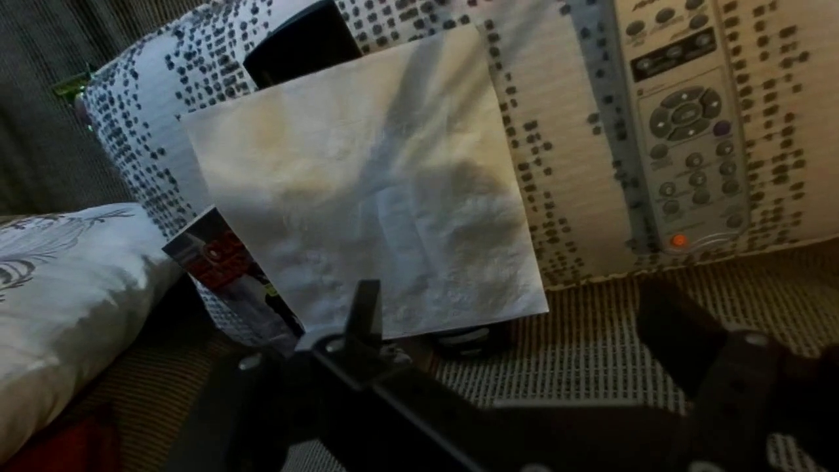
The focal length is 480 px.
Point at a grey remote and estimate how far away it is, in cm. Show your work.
Position in the image: (696, 150)
Edge pixels: (635, 132), (739, 113)
Size in the image = sqrt((739 - 635)^2 + (132 - 113)^2) = 106 px
Actual size: about 4.6 cm
Distance from the camera = focal length * actual size / size in the image = 480 * 4.6 / 106 = 20.8 cm
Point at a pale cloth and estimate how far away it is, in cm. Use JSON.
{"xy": [366, 183], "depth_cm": 26.3}
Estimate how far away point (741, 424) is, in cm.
8.1
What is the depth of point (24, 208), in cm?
60.9
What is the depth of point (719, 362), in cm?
10.0
